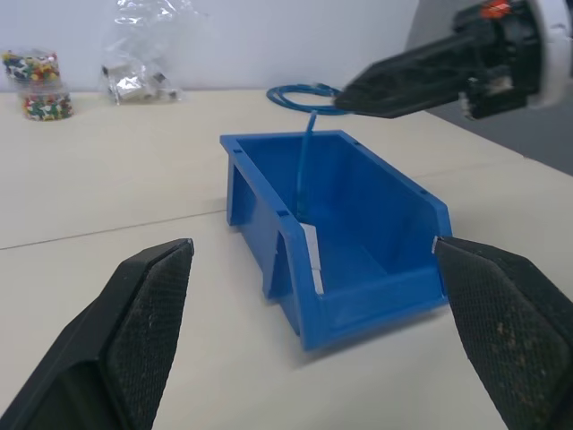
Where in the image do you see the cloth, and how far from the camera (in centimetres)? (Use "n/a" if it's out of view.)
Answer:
n/a
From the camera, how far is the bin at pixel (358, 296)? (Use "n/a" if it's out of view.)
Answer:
20.6 cm
